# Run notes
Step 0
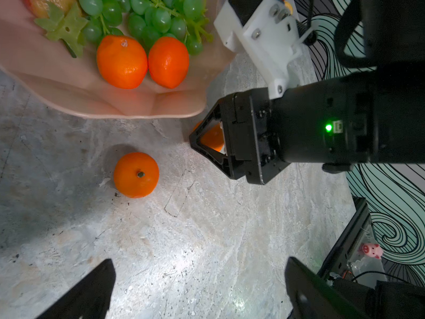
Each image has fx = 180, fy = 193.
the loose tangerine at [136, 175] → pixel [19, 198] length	9.0 cm.
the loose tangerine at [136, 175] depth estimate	15.8 cm.
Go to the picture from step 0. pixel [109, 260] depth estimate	8.8 cm.
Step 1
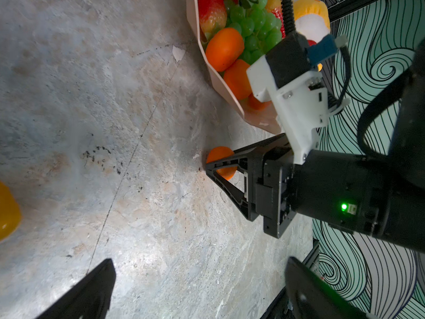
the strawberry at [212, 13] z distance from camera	19.6 cm.
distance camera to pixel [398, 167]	11.1 cm.
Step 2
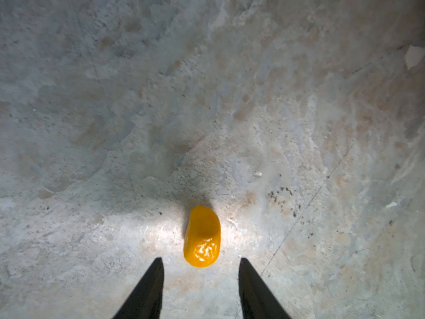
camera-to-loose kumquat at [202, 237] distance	11.0 cm.
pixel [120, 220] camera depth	11.6 cm.
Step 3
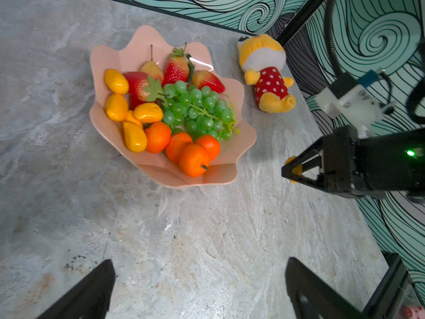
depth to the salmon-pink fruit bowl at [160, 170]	22.5 cm.
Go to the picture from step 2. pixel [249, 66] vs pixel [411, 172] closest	Pixel [249, 66].
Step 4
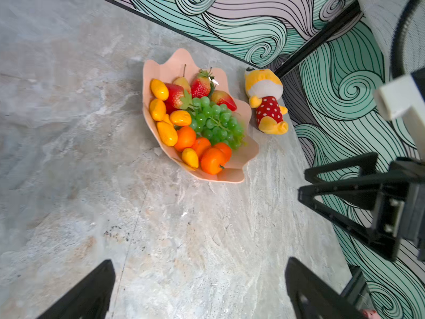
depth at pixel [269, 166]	50.5 cm.
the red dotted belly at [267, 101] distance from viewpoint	51.2 cm.
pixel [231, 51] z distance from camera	63.3 cm.
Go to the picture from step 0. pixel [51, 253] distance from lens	13.7 cm.
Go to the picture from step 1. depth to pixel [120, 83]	15.5 cm.
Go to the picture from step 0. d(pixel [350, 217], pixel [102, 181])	56.3 cm.
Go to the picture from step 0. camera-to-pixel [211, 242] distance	22.7 cm.
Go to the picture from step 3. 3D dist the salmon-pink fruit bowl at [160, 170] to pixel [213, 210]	11.6 cm.
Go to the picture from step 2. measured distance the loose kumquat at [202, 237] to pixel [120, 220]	5.6 cm.
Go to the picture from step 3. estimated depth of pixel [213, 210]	29.4 cm.
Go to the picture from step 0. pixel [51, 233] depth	13.9 cm.
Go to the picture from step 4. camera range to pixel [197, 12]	48.4 cm.
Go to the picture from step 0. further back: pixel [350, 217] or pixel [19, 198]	Pixel [350, 217].
